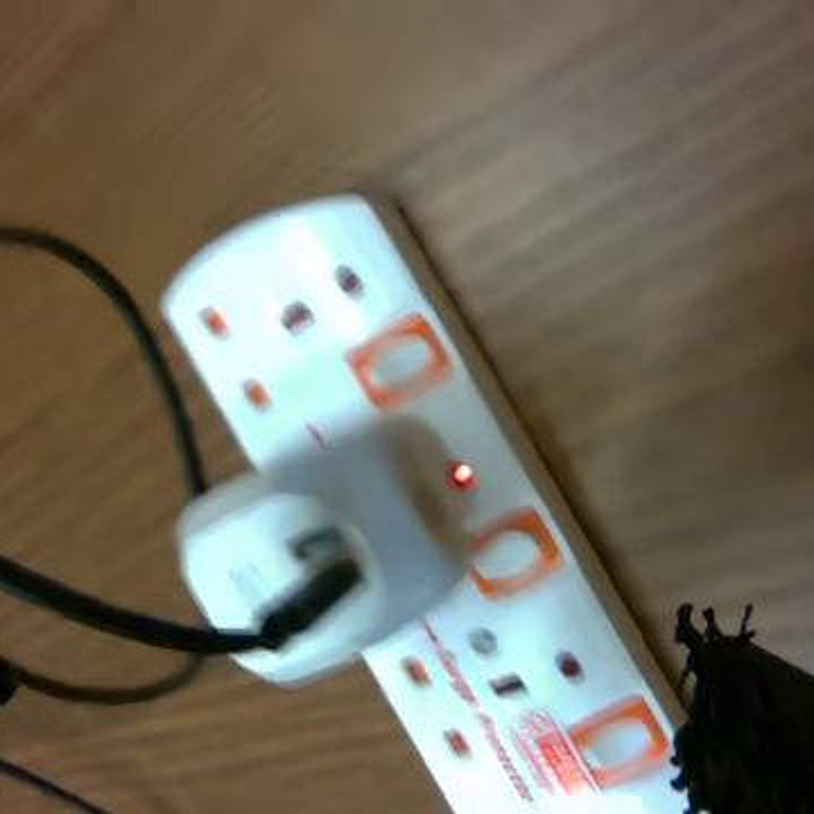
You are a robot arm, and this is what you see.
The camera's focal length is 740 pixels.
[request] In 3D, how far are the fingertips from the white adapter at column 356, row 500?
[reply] That's about 62 mm.
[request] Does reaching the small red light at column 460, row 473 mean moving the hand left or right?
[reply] Right for the small red light at column 460, row 473.
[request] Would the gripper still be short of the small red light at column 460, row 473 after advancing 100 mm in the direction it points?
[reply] Nope
